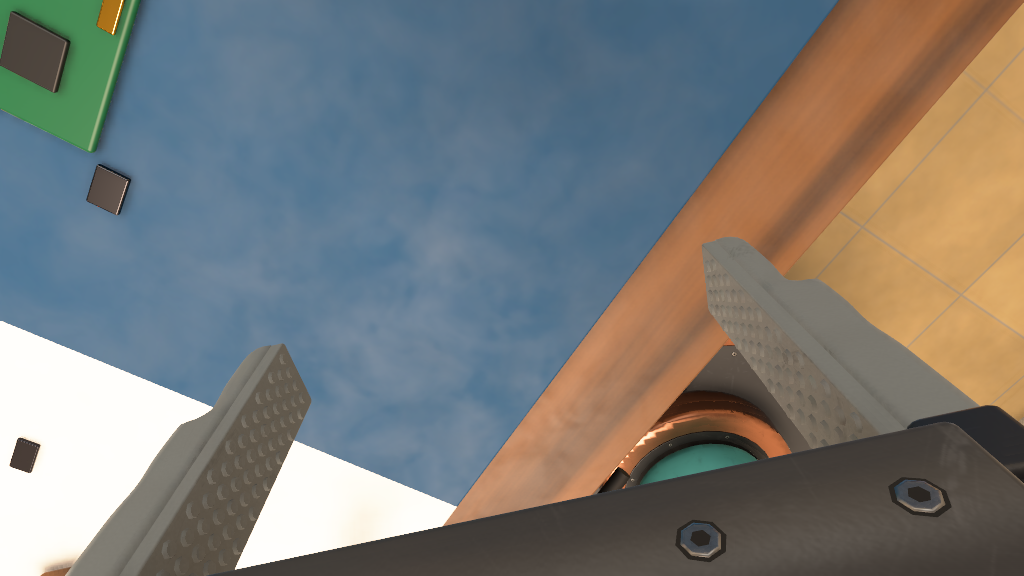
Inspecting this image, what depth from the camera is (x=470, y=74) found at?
27.2 centimetres

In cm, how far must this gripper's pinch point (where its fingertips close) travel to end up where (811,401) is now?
7.8

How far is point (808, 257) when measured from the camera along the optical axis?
116.4cm

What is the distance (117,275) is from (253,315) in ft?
0.239

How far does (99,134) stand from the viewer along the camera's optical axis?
276 mm

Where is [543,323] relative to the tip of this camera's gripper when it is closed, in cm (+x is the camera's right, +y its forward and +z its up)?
(2.2, 18.0, -1.1)

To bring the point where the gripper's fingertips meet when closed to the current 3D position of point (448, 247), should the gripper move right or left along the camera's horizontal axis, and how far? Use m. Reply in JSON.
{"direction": "left", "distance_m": 0.030}

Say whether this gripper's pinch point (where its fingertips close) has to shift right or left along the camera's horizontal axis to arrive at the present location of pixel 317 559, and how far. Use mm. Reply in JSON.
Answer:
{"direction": "left", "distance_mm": 18}

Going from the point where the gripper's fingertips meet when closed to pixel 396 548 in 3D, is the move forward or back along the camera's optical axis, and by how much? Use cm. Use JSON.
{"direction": "back", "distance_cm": 8.9}

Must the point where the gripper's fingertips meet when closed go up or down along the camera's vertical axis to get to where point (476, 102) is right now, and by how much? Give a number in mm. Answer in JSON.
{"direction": "up", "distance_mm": 100}

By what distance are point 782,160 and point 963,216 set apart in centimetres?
112.8

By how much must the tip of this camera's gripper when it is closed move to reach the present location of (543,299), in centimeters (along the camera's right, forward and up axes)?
(2.2, 17.4, 0.4)

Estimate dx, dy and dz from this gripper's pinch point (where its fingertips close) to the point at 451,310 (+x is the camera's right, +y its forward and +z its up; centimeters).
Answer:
(-3.0, 17.5, -0.3)

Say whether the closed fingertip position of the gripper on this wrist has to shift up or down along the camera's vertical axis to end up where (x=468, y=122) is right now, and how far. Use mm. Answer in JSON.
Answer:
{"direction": "up", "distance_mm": 92}

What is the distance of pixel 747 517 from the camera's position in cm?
5.6

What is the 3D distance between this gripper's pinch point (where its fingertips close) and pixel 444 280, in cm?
17.0

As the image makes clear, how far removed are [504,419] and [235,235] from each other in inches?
7.47

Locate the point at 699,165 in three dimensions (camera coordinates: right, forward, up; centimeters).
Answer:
(9.7, 29.5, 6.3)

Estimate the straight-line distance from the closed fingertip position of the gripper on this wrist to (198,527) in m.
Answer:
0.079

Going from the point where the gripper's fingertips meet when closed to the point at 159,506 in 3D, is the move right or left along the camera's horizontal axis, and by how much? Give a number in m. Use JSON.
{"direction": "left", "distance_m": 0.058}
